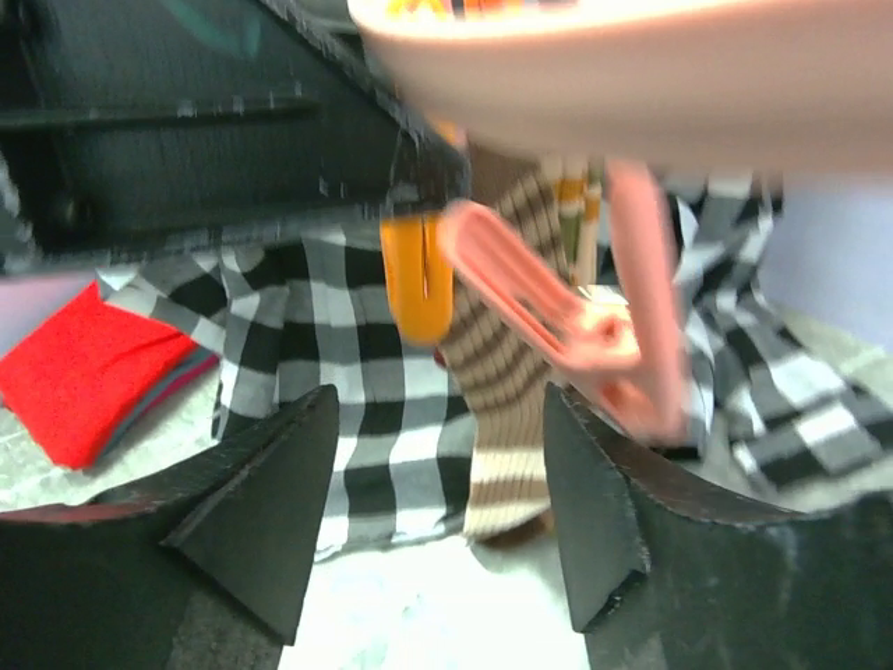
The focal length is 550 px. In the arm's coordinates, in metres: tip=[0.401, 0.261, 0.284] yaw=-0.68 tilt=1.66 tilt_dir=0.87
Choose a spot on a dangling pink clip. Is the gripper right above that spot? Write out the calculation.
Dangling pink clip: at (621, 355)
Spot straight below the gripper: (437, 400)
Offset right in the picture ≈ 0.046 m
Offset up in the picture ≈ -0.017 m (as if seen from straight overhead; perspective puts the point's pixel above the landing spot)
Picture right, in the arm's axes = (cos(yaw), sin(yaw)) = (cos(-0.68), sin(-0.68)) = (0.778, -0.629)
Picture up, in the arm's axes = (-sin(yaw), cos(yaw)) = (0.629, 0.778)
Move = offset right * picture right + offset up * picture up = 0.046 * (0.778, -0.629) + (-0.017) * (0.629, 0.778) = (0.025, -0.042) m
New position = tip + move = (0.401, 0.261) + (0.025, -0.042) = (0.426, 0.219) m
Distance to move = sqrt(0.025^2 + (-0.042)^2) = 0.049 m
Lined up (within 0.02 m)? 0.049 >= 0.02, so no
